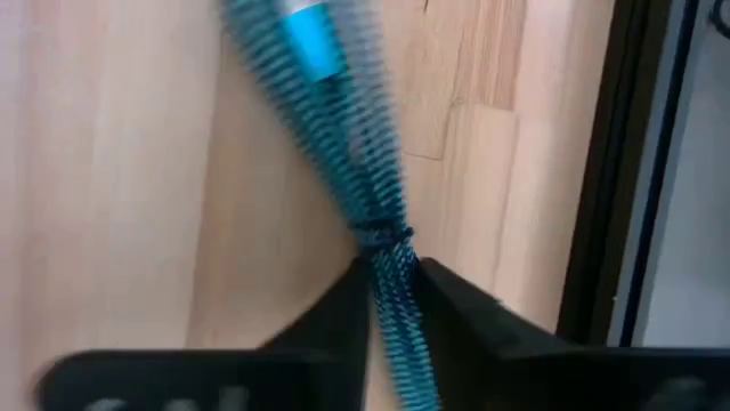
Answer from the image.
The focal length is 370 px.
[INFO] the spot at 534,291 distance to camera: 13.7 centimetres.
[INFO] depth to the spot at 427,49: 11.2 centimetres.
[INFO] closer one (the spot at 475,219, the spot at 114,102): The spot at 114,102.
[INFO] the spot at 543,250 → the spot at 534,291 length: 1.6 centimetres.
